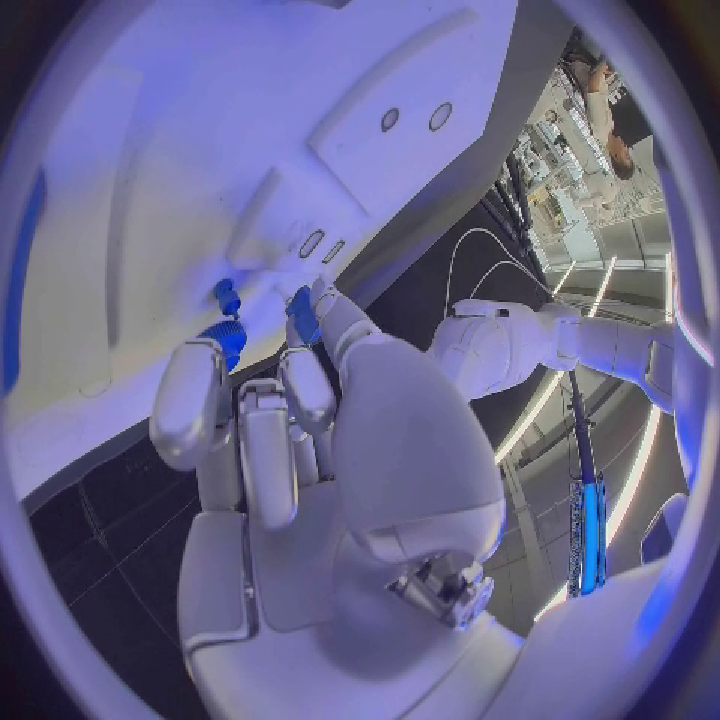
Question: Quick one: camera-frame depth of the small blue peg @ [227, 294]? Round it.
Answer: About 11 centimetres.

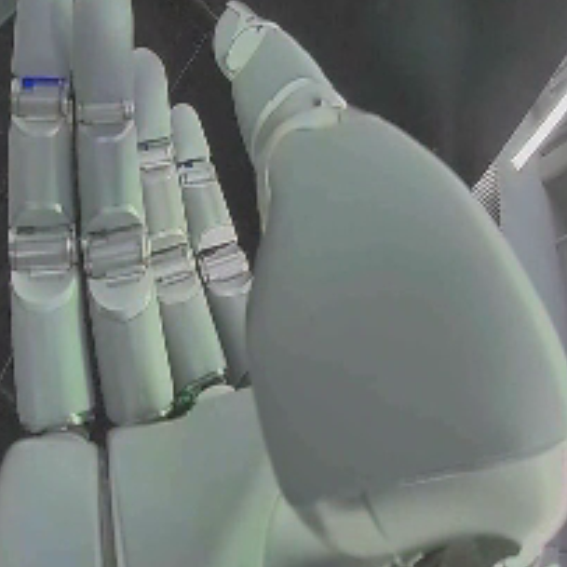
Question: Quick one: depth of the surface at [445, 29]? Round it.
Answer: About 97 centimetres.

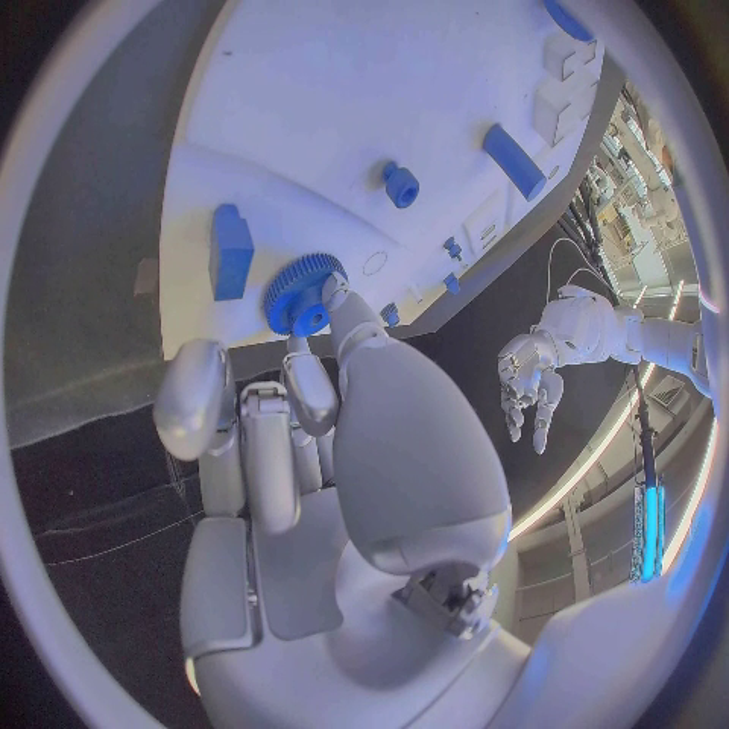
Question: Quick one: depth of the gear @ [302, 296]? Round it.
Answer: About 12 centimetres.

